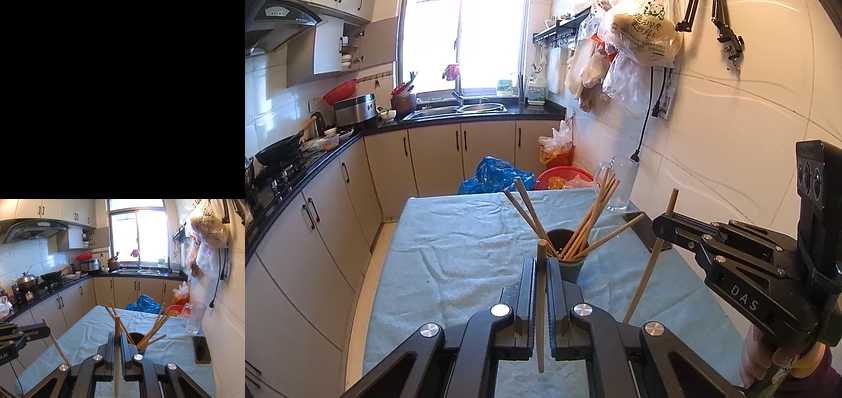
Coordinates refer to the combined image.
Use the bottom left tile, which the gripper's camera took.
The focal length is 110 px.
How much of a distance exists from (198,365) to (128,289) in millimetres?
1407

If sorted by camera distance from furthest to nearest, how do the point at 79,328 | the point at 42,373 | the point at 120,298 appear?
1. the point at 120,298
2. the point at 79,328
3. the point at 42,373

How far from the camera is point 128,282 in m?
1.59

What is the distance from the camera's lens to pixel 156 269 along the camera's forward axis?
1890mm

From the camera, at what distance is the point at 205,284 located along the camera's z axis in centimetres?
72.0

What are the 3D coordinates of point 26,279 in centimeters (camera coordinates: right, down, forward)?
(-102.3, -23.0, 83.0)

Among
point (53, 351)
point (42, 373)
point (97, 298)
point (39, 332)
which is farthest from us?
point (97, 298)

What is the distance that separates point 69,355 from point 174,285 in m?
1.45

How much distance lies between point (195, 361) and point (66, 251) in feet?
7.32

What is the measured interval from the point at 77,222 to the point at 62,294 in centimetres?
122.7

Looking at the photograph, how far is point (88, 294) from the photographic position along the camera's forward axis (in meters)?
1.67

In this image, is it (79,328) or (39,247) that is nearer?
(79,328)

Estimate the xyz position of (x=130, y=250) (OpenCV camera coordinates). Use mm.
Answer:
(158, -948, 2033)

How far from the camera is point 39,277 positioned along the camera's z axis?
1.25m

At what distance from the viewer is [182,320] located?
1.698 feet

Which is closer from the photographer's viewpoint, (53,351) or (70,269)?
(53,351)

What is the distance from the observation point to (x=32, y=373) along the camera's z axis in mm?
237

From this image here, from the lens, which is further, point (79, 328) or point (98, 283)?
point (98, 283)

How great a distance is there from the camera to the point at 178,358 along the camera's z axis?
339 millimetres

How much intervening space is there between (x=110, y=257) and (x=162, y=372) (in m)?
2.22

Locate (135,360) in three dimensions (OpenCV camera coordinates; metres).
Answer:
(0.011, 0.047, 0.073)

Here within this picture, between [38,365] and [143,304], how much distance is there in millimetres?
945

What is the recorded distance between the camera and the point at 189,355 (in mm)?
346
